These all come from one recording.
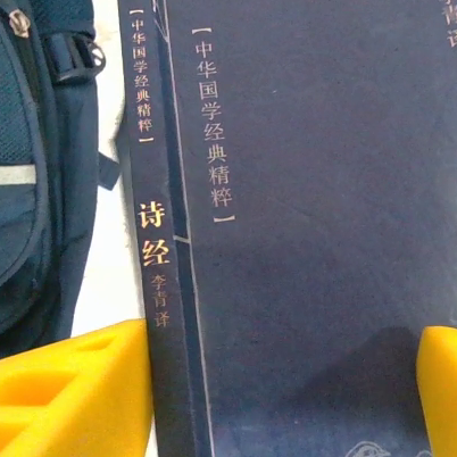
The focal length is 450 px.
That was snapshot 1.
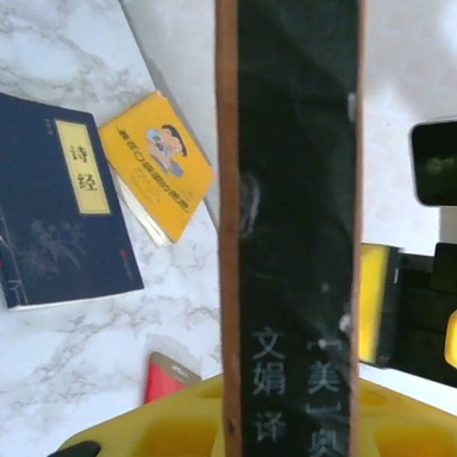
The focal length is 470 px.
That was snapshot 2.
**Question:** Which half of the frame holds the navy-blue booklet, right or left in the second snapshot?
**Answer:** left

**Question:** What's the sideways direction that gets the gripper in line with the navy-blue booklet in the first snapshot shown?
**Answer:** right

